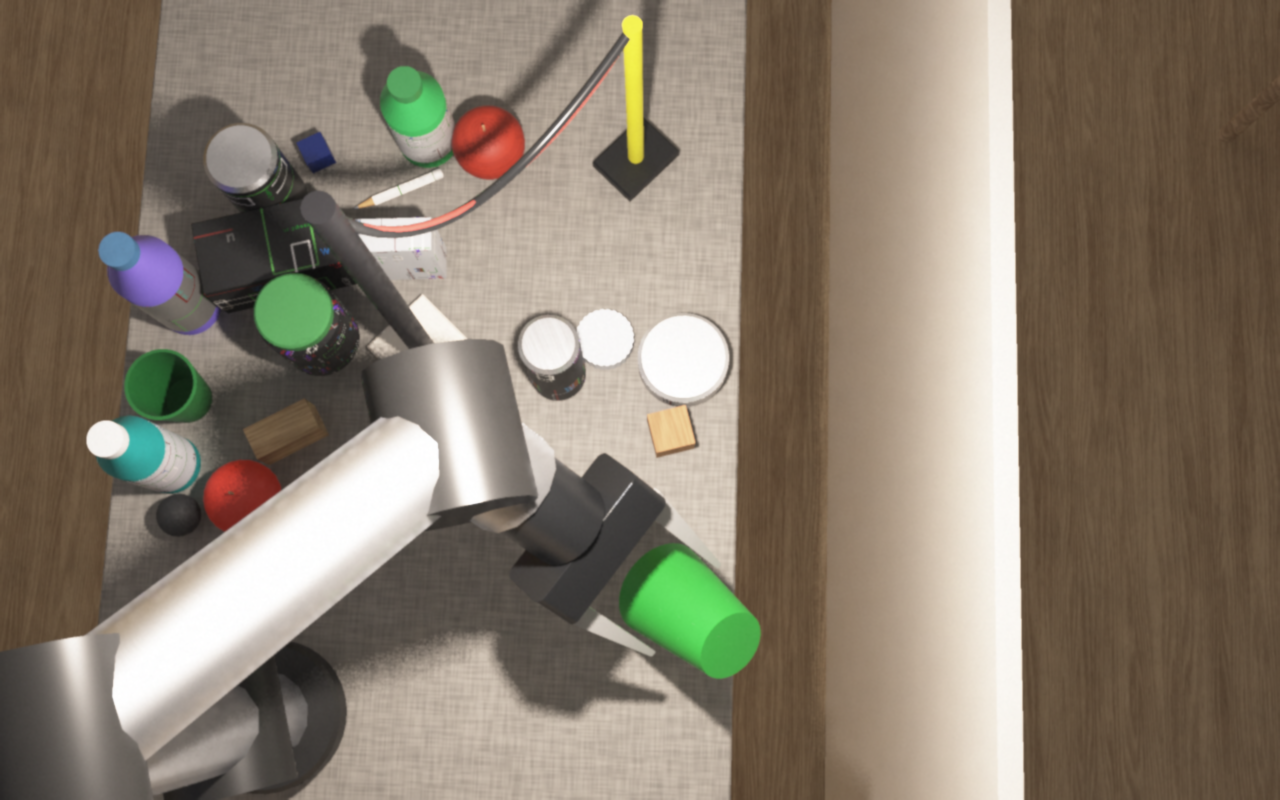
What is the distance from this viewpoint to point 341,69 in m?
1.36

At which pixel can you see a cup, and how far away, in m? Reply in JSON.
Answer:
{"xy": [688, 611], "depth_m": 1.114}

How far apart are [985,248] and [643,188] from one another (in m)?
0.34

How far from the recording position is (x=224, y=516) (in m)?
1.23

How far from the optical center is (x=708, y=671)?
3.642 ft

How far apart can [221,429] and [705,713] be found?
0.53 m

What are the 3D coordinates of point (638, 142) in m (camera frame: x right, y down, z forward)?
(-0.001, -0.240, 1.275)

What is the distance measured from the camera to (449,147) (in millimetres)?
1325

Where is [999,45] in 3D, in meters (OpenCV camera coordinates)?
(0.313, -0.309, 1.195)

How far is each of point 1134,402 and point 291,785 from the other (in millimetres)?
1544

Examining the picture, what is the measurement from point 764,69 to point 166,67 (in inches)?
47.58

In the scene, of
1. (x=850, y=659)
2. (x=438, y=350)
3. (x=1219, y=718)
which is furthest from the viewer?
(x=1219, y=718)

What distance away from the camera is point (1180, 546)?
2.19m

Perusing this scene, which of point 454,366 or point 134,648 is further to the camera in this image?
point 454,366

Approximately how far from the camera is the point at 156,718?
76.7 centimetres

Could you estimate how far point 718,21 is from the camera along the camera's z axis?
4.496 ft

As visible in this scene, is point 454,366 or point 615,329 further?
point 615,329

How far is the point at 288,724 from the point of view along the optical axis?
3.785 ft

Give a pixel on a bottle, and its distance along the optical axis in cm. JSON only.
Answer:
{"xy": [145, 454], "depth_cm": 117.0}
